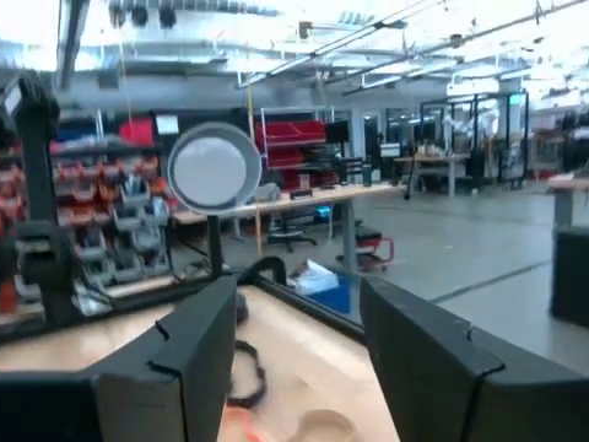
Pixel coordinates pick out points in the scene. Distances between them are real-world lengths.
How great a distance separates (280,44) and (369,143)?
175.6cm

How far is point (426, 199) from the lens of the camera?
593.4 centimetres

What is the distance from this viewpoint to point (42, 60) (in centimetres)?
388.6

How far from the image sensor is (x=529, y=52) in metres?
5.376

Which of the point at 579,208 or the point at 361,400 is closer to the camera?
the point at 361,400

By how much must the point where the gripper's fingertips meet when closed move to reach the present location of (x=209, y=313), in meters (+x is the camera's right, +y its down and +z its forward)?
(-0.018, 0.000, -0.030)

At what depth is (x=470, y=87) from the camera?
18.282 feet

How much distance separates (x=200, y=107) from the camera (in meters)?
4.946

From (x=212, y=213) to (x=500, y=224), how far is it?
465.8 centimetres

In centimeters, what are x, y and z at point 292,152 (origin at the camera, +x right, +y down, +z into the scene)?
(-3.3, -78.8, 466.2)

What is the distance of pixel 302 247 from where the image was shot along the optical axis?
3.795 meters

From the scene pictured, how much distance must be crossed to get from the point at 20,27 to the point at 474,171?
557.5cm

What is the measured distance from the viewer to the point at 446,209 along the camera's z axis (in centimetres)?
540.5

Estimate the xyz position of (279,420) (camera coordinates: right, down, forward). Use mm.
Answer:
(-16, 204, 406)

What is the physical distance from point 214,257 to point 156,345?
62.4 cm

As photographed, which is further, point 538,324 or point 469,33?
point 469,33

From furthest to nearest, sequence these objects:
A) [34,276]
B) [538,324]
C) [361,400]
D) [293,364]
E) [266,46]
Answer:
[266,46]
[538,324]
[34,276]
[293,364]
[361,400]

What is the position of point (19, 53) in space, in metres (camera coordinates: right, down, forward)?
(-2.782, -1.694, 3.777)

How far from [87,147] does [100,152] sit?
0.213 feet

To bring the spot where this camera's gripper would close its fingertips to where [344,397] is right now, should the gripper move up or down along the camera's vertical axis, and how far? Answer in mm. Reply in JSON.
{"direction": "down", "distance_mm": 172}

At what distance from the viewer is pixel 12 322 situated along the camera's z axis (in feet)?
2.136

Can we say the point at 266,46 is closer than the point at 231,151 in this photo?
No

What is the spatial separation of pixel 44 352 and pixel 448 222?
4.702 meters

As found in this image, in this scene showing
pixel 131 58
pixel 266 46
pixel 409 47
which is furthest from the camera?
pixel 409 47

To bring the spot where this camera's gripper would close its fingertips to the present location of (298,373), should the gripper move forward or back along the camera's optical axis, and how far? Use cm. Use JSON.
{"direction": "forward", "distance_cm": 37.9}

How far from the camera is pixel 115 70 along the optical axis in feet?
14.974

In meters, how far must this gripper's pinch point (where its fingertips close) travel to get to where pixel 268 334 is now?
0.514
